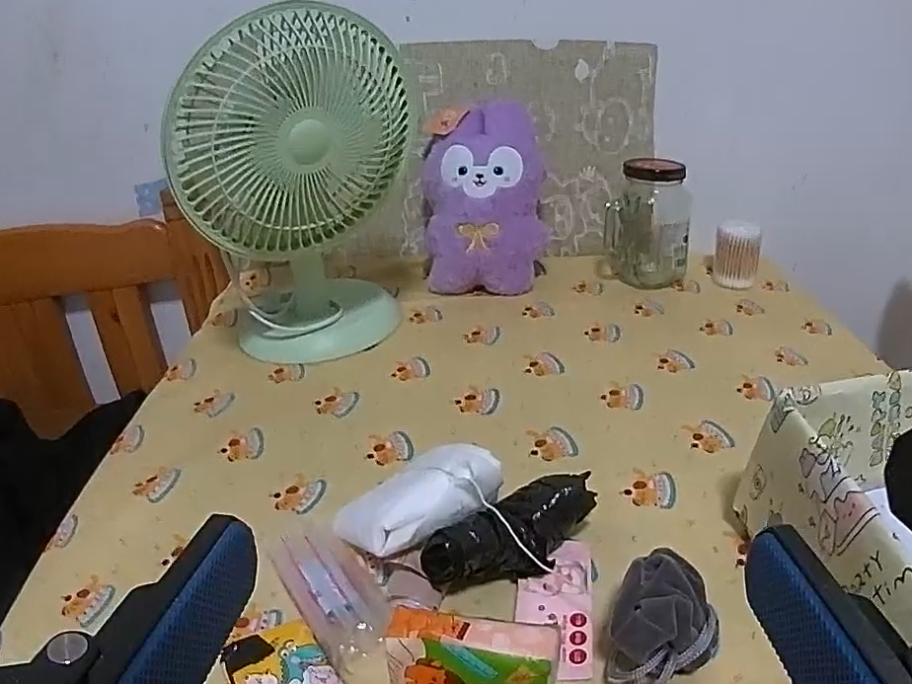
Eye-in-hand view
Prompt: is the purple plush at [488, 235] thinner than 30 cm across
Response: Yes

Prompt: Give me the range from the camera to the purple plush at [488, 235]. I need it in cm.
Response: About 64.7 cm

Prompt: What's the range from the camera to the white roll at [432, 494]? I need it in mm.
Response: About 319 mm

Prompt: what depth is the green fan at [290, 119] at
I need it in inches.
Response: About 16.3 in

